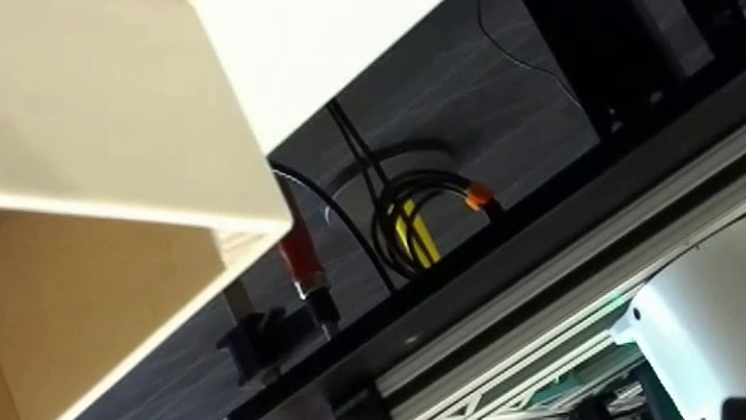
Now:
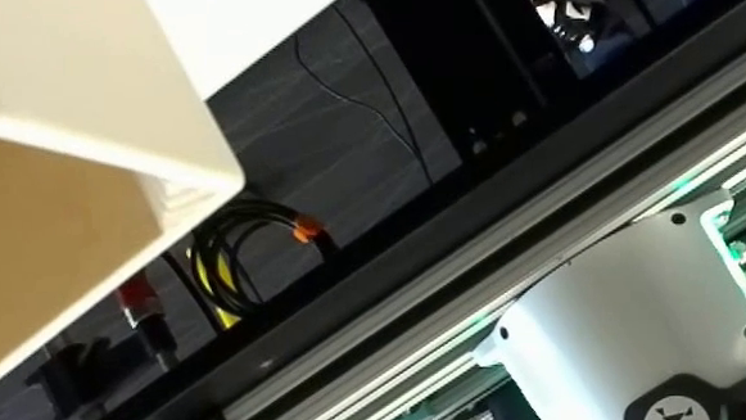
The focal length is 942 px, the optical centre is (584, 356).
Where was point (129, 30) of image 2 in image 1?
[191, 88]
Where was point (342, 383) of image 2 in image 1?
[484, 356]
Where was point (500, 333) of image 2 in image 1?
[633, 313]
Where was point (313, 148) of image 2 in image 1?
[504, 108]
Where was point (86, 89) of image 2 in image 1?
[135, 155]
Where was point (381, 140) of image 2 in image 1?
[569, 98]
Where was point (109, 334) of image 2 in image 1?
[284, 305]
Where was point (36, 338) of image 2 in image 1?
[134, 355]
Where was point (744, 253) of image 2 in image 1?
out of view
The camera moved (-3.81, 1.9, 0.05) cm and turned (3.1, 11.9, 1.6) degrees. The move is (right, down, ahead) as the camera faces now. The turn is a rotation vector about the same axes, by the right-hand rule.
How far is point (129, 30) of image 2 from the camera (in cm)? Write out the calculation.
Same point in image 1: (191, 88)
Lens distortion: small
Without the rotation = (191, 88) rotated by (-3.1, -11.9, -1.6) degrees = (-64, 129)
Parallax in x = -64 - 129 = -193 px
Pixels from centre = -64 - 584 = -648 px
Depth = (focal length · move right - pixels from centre · move ahead) / parallax = (942 · (-3.81) - (-648) · 0.05) / (-193) = (-3589.02 - (-32.4)) / (-193) = -3556.62 / (-193) = 18.4 cm
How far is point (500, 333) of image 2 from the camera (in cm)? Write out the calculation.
Same point in image 1: (633, 313)
Lens distortion: small
Without the rotation = (633, 313) rotated by (-3.1, -11.9, -1.6) degrees = (436, 365)
Parallax in x = 436 - 500 = -64 px
Pixels from centre = 436 - 584 = -148 px
Depth = (focal length · move right - pixels from centre · move ahead) / parallax = (942 · (-3.81) - (-148) · 0.05) / (-64) = (-3589.02 - (-7.4)) / (-64) = -3581.62 / (-64) = 56.0 cm
